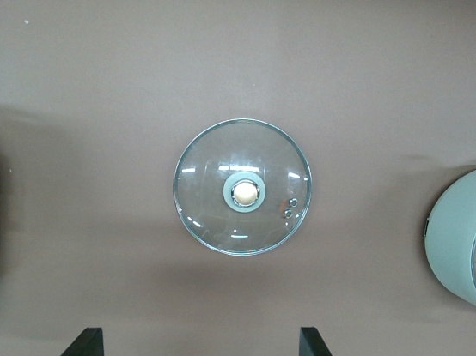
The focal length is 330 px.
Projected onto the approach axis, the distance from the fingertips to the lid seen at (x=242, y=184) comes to 39 cm.
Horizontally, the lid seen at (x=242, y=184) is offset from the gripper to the right.
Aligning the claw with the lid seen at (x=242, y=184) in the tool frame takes 4 cm right and 7 cm up.
